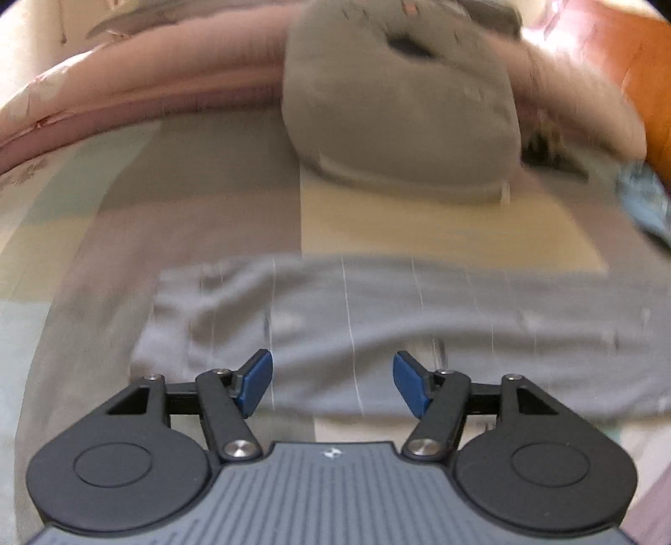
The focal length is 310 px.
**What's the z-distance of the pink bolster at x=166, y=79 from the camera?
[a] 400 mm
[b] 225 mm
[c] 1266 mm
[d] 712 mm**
a

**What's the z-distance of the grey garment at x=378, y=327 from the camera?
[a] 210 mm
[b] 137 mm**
a

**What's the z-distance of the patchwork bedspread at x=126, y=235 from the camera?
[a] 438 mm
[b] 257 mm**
b

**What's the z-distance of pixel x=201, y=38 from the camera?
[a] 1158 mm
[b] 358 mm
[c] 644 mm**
b

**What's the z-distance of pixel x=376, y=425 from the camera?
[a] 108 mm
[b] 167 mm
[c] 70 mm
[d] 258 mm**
b

